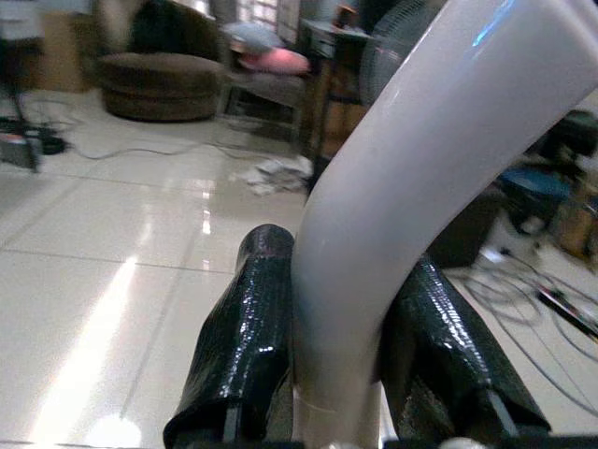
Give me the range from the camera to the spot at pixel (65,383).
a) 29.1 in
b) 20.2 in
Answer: a) 29.1 in
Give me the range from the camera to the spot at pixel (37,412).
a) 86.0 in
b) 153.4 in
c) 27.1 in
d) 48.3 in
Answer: c) 27.1 in
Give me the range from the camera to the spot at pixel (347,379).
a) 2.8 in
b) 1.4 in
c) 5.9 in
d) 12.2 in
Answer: a) 2.8 in
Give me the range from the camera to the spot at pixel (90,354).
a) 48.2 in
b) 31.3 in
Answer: b) 31.3 in
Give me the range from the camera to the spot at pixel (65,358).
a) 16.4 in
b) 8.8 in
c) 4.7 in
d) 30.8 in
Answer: d) 30.8 in
